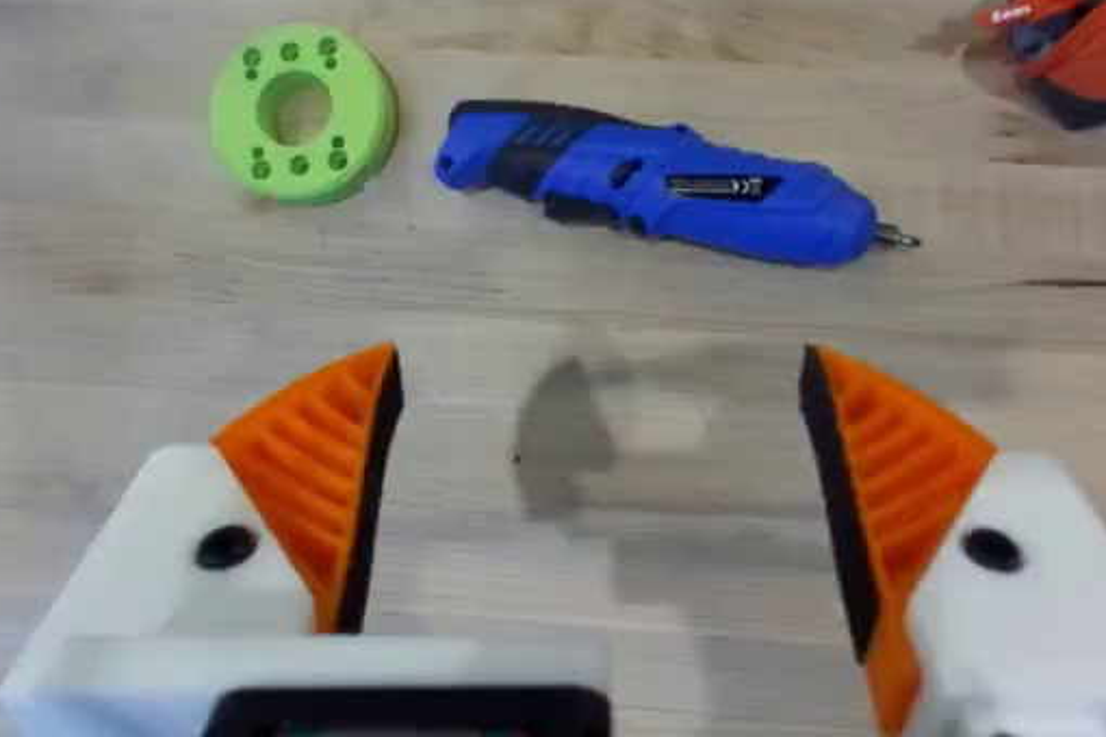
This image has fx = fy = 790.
Q: Estimate the screwdriver at [653, 185]'s real width, not how big it looks in the image. Report lengths in cm. Leave out the unit.
A: 5.1
Q: Give the true size of the screwdriver at [653, 185] along its longest axis. Report lengths in cm. Leave out the unit.
A: 20.4
